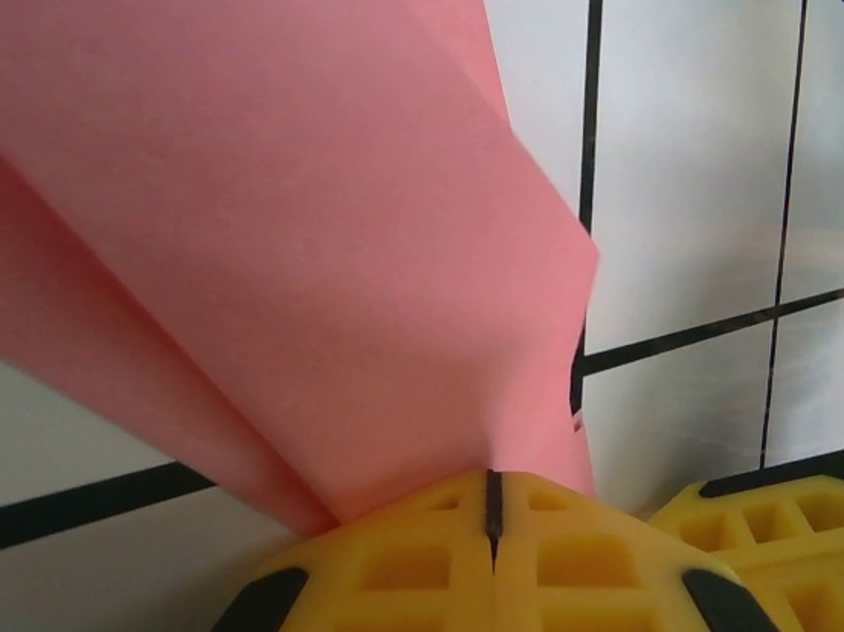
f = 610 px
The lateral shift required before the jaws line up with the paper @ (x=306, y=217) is 2.2 centimetres left.
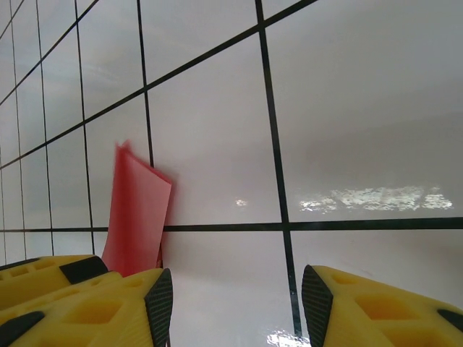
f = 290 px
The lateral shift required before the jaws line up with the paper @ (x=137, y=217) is 7.1 centimetres left.
